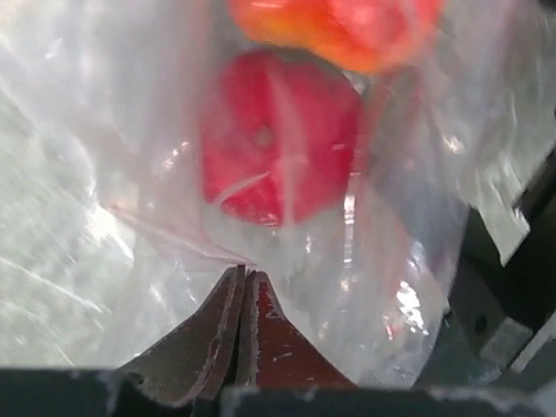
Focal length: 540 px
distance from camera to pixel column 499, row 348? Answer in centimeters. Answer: 18.5 cm.
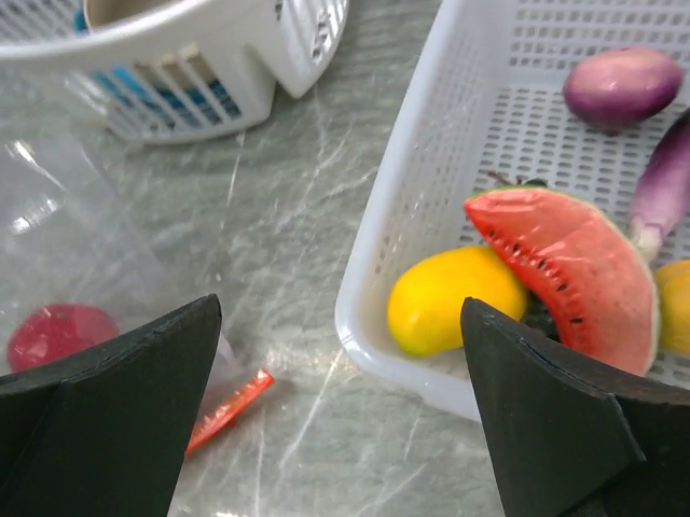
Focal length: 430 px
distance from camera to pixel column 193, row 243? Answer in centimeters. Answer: 41.7 cm.
